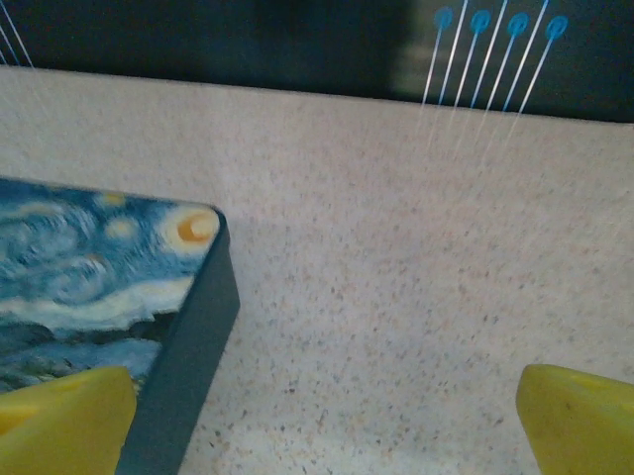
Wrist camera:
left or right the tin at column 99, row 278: left
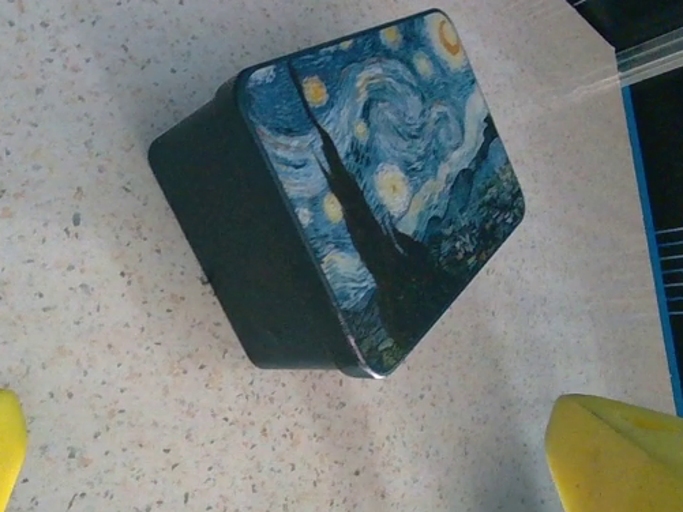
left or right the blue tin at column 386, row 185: right
